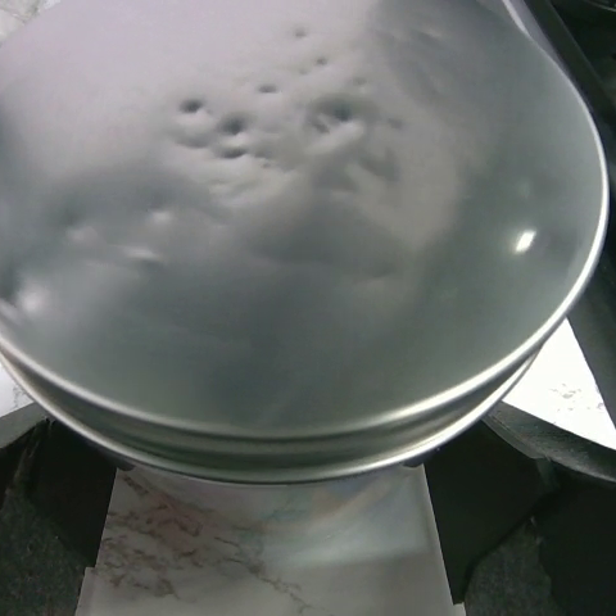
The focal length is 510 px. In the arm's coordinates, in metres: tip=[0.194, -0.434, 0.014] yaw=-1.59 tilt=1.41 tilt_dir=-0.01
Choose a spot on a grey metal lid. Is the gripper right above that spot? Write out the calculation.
Grey metal lid: pixel (271, 217)
Where the gripper would land: (272, 372)
Gap right in the image ≈ 0.004 m
Gap up in the image ≈ -0.019 m (measured in the arm's xy plane; from this camera angle, the point appears above the landing spot)
Image right, in the arm's axes = (cos(yaw), sin(yaw)) = (cos(-1.59), sin(-1.59)) = (-0.019, -1.000)
Image up, in the arm's axes = (-sin(yaw), cos(yaw)) = (1.000, -0.019)
Move = gap right × image right + gap up × image up = 0.004 × (-0.019, -1.000) + (-0.019) × (1.000, -0.019) = (-0.019, -0.004) m
Target = tip + move = (0.194, -0.434) + (-0.019, -0.004) = (0.175, -0.438) m
Distance to move = √((-0.019)² + (-0.004)²) = 0.019 m
Lined up (within 0.02 m)? 0.019 < 0.02, so yes
